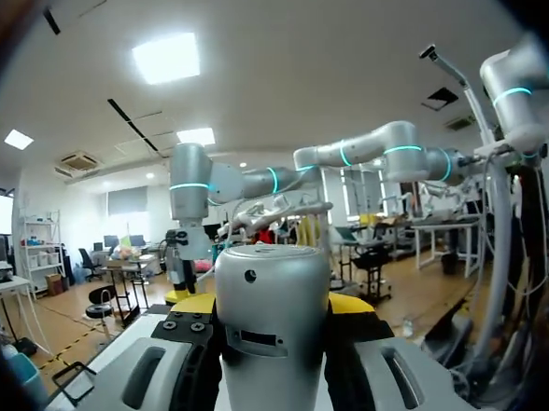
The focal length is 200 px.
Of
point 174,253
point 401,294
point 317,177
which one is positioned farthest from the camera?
point 401,294

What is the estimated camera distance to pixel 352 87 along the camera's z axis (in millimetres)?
2087

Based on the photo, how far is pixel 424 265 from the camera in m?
2.564

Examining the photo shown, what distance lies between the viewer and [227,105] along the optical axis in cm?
236.2

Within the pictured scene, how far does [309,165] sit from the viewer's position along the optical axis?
737 mm

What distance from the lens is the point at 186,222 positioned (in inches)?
16.61

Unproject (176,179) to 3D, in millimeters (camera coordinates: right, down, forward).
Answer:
(-227, -62, 420)

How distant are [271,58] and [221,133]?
5.963 feet

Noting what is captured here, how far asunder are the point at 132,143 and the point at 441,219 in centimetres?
548.4

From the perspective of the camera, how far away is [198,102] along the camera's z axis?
2.157m

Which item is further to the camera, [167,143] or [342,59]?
[167,143]

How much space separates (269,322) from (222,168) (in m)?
0.475

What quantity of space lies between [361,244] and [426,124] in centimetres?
313.1

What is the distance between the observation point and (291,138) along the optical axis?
3.671 meters

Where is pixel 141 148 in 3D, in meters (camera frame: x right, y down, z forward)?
(-2.463, -1.070, 2.953)

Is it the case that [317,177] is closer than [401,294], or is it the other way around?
[317,177]

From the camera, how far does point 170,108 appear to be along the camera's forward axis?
210.3 cm

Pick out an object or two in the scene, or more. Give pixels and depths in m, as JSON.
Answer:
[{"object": "probe", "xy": [272, 337], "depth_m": 0.065}]
